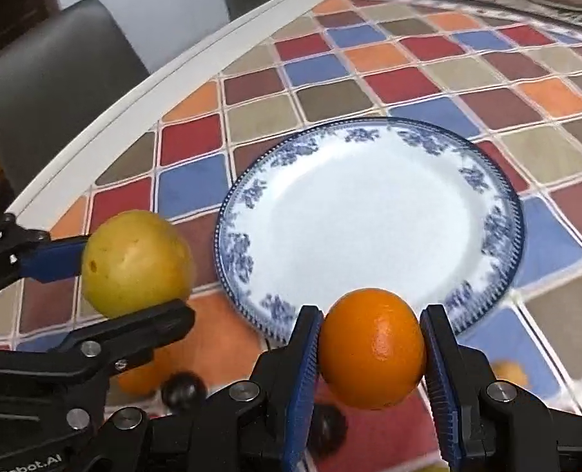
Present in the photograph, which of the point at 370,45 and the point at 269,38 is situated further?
the point at 269,38

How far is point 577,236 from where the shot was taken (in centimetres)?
23.4

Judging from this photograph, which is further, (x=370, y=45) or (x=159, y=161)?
(x=370, y=45)

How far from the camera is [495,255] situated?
22.8cm

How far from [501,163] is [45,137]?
2.724 feet

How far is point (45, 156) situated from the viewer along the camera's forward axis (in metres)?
0.718

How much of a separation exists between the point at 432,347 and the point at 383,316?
0.015m

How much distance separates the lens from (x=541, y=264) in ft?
0.749

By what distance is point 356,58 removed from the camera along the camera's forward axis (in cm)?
44.1

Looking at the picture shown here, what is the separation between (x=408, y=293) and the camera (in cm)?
23.7

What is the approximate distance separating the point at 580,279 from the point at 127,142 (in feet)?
1.481

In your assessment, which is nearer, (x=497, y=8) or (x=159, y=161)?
(x=159, y=161)

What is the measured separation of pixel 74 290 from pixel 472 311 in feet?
0.988

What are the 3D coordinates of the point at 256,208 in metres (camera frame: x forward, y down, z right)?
(0.301, -0.021, -0.026)

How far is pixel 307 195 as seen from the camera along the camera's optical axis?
1.003 feet

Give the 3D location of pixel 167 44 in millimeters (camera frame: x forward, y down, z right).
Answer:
(1045, -549, -391)

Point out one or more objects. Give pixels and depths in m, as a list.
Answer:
- orange (372, 348): 0.093 m

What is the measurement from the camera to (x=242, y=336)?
0.810ft
